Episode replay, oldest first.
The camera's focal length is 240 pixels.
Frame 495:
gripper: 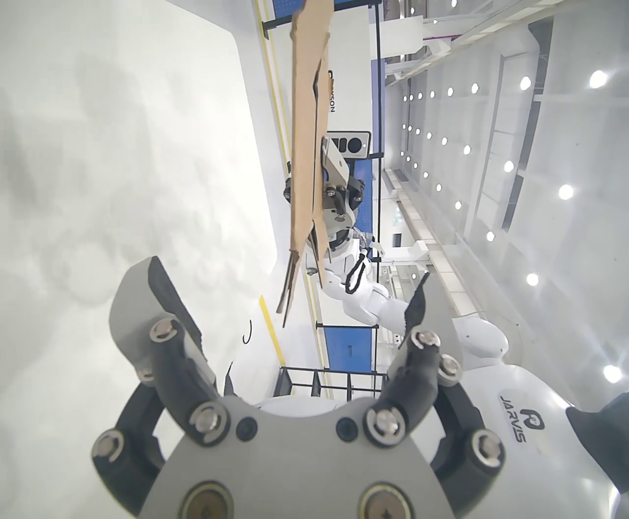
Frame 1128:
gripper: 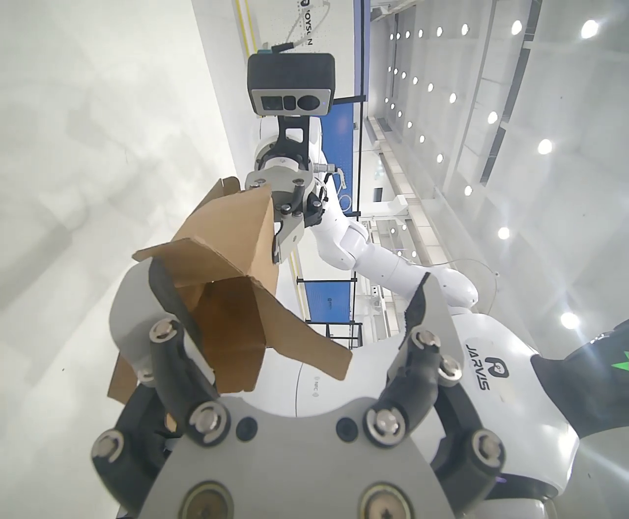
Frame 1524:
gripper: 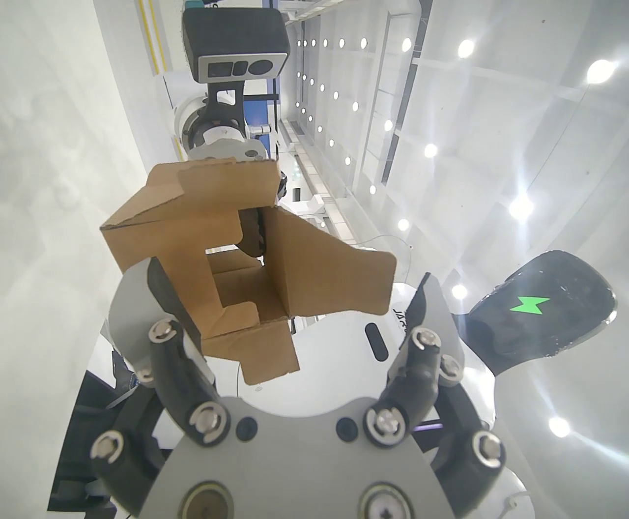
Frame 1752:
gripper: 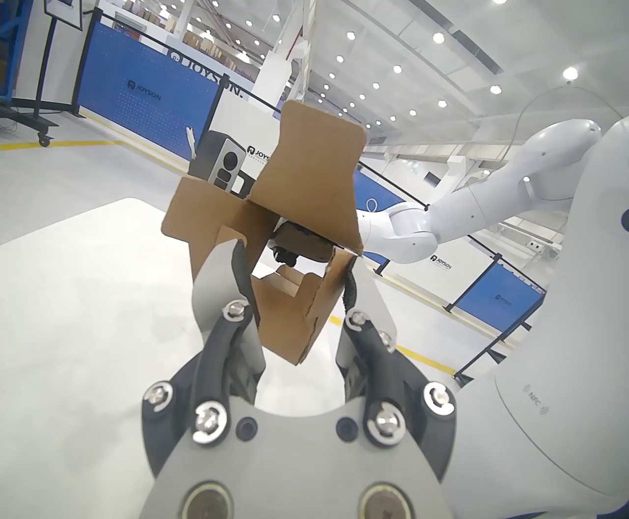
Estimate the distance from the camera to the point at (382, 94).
I'd say 5.54 m.
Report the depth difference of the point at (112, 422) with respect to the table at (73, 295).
I'd say -0.08 m.
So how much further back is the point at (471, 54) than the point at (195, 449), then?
The gap is 3.37 m.
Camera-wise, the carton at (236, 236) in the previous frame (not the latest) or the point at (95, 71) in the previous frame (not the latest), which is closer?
The carton at (236, 236) in the previous frame (not the latest) is closer.
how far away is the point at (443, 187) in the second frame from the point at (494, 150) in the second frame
The distance is about 1.27 m.
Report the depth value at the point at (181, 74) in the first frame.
0.34 m or so.
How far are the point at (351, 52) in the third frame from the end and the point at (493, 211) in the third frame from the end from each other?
It comes to 3.67 m.
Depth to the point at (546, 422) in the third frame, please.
2.93 m from the camera.
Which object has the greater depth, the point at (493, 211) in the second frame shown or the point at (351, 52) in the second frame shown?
Farther: the point at (493, 211) in the second frame shown
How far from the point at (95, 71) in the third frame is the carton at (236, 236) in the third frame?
Looks like 0.54 m.
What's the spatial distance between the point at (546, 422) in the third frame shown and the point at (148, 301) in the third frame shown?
Best guess: 5.04 m.
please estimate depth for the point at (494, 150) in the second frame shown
Maybe 3.95 m.
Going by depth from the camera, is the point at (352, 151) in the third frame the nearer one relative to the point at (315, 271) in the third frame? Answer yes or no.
no
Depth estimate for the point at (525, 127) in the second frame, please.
Somewhere near 3.33 m.
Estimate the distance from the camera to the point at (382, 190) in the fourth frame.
2.99 m from the camera.
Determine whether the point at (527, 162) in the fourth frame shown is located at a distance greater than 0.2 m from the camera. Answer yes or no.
yes
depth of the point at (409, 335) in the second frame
Approximately 0.08 m.
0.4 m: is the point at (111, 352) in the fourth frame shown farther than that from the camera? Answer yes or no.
no
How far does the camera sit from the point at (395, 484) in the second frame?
The point at (395, 484) in the second frame sits about 0.05 m away.
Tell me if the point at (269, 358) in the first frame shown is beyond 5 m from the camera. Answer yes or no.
no
